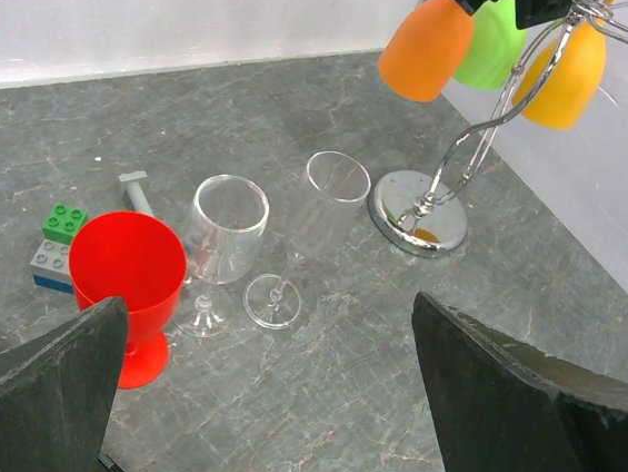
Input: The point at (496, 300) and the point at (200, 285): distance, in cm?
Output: approx 39 centimeters
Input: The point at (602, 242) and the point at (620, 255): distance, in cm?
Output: approx 3 centimeters
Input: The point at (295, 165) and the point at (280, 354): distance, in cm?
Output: approx 29 centimeters
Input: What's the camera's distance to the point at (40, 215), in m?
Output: Around 0.51 meters.
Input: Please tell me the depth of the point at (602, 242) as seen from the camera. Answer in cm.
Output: The point at (602, 242) sits about 78 centimeters away.
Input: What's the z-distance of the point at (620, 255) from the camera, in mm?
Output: 767 millimeters from the camera.
